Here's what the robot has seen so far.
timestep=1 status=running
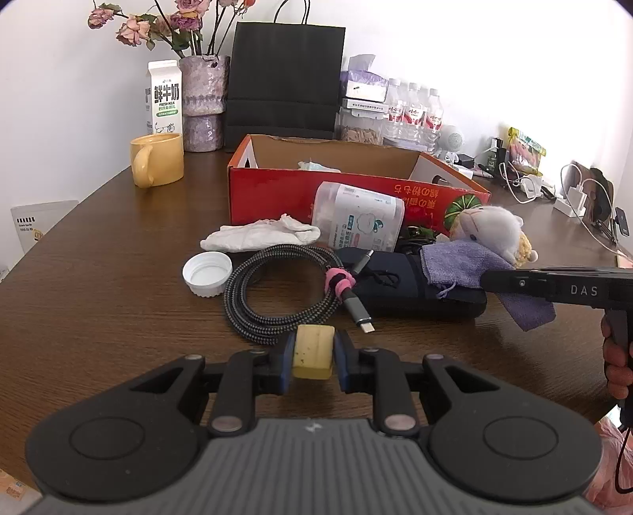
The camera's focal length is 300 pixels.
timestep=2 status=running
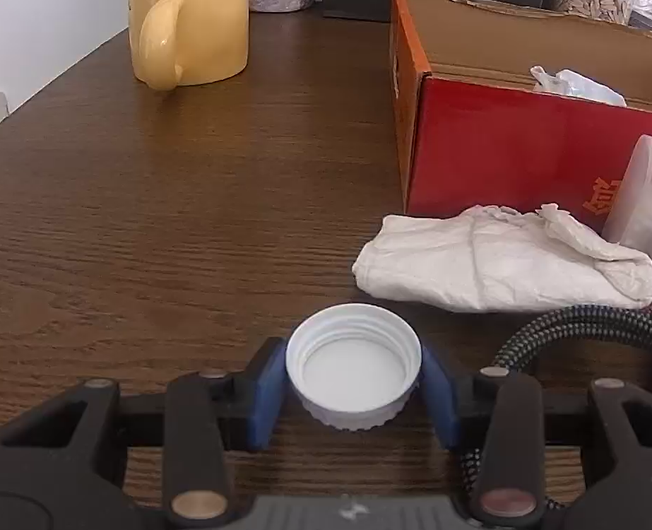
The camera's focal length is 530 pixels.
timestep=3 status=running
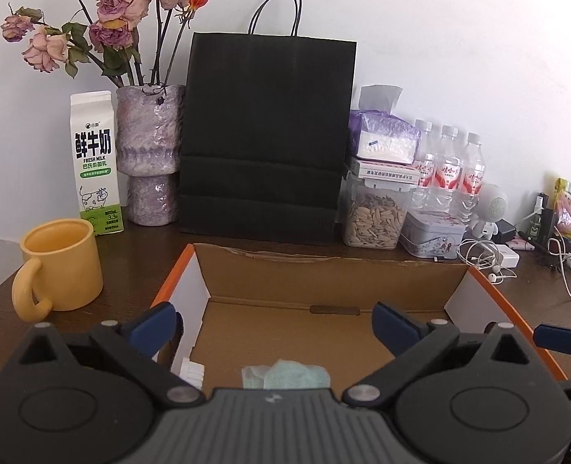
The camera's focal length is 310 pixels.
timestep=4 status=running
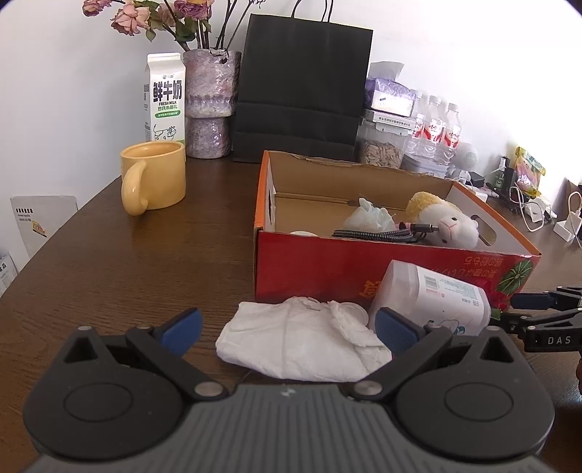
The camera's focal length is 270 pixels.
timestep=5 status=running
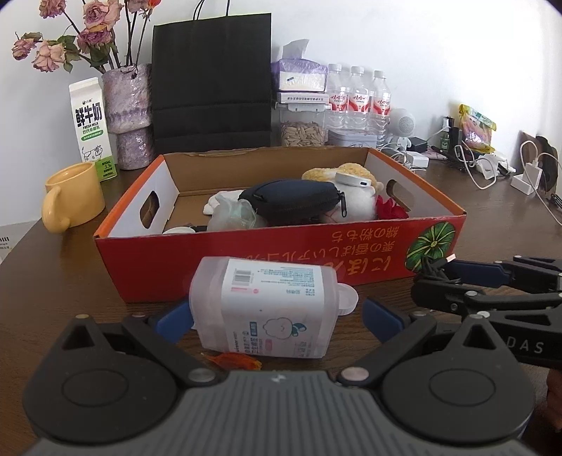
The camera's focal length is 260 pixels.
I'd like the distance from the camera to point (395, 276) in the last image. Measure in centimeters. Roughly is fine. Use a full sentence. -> Looking through the camera, point (395, 276) in the last image is about 23cm away.
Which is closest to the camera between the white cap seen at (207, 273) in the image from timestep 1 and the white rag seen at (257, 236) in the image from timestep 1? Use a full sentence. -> Out of the white cap seen at (207, 273) in the image from timestep 1 and the white rag seen at (257, 236) in the image from timestep 1, closest to the camera is the white cap.
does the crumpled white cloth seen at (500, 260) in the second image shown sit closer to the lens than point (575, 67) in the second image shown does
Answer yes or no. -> yes
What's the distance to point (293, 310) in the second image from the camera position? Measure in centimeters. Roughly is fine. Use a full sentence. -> Looking through the camera, point (293, 310) in the second image is about 20cm away.
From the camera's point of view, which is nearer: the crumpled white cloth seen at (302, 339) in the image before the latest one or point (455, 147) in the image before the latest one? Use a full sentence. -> The crumpled white cloth seen at (302, 339) in the image before the latest one and point (455, 147) in the image before the latest one differ in depth, and the closer of them is the crumpled white cloth seen at (302, 339) in the image before the latest one.
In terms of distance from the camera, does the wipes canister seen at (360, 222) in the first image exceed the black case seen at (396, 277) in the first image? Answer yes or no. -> yes
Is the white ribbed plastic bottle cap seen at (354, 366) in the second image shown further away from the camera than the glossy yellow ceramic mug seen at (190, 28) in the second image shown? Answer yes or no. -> no
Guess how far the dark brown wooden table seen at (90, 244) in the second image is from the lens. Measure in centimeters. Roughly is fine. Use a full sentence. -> The dark brown wooden table seen at (90, 244) in the second image has a depth from the camera of 22cm.
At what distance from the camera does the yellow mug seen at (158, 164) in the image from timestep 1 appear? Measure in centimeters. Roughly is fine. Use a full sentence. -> The estimated depth of the yellow mug seen at (158, 164) in the image from timestep 1 from the camera is 41cm.
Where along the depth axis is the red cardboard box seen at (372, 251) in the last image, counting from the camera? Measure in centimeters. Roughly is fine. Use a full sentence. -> The red cardboard box seen at (372, 251) in the last image has a depth from the camera of 20cm.
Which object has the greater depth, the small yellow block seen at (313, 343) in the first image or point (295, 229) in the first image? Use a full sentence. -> Between point (295, 229) in the first image and the small yellow block seen at (313, 343) in the first image, the one that lies farther from the camera is point (295, 229) in the first image.
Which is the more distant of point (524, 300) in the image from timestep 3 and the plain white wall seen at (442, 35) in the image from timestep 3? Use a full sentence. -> Given point (524, 300) in the image from timestep 3 and the plain white wall seen at (442, 35) in the image from timestep 3, the farther one from the lens is the plain white wall seen at (442, 35) in the image from timestep 3.
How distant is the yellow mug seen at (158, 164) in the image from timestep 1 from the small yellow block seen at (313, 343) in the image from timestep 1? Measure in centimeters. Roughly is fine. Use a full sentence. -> The distance of the small yellow block seen at (313, 343) in the image from timestep 1 from the yellow mug seen at (158, 164) in the image from timestep 1 is about 42cm.
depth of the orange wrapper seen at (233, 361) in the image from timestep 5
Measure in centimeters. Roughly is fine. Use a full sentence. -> The distance from the camera to the orange wrapper seen at (233, 361) in the image from timestep 5 comes out to 16cm.
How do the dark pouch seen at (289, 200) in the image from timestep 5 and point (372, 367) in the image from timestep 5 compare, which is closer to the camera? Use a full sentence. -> When the dark pouch seen at (289, 200) in the image from timestep 5 and point (372, 367) in the image from timestep 5 are compared by distance to the camera, the closer is point (372, 367) in the image from timestep 5.
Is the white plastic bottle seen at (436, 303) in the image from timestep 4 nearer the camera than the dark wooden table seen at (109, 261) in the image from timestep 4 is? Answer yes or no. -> yes
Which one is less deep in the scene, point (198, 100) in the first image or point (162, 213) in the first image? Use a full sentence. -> Of point (198, 100) in the first image and point (162, 213) in the first image, the camera is closer to point (162, 213) in the first image.
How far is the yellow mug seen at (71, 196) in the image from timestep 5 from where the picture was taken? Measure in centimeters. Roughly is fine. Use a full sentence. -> The distance between the lens and the yellow mug seen at (71, 196) in the image from timestep 5 is 29cm.
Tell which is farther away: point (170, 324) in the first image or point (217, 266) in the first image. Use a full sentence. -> Of point (170, 324) in the first image and point (217, 266) in the first image, the camera is farther from point (217, 266) in the first image.
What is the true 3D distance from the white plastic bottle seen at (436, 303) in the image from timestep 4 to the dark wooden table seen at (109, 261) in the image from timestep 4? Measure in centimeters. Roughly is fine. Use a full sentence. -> Measured in 3D, the distance from the white plastic bottle seen at (436, 303) in the image from timestep 4 to the dark wooden table seen at (109, 261) in the image from timestep 4 is 30cm.
